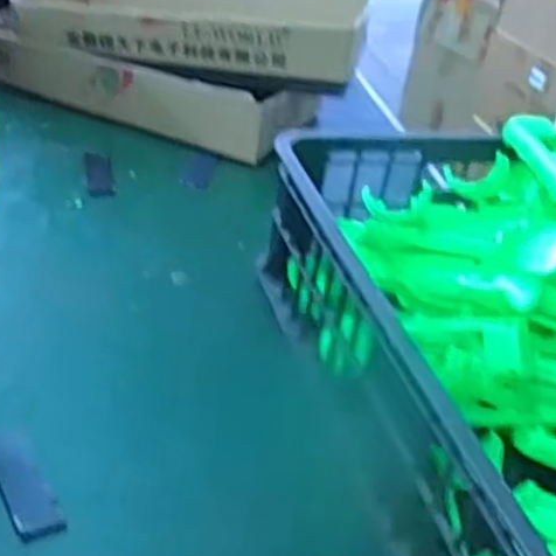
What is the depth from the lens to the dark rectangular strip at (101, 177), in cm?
93.7
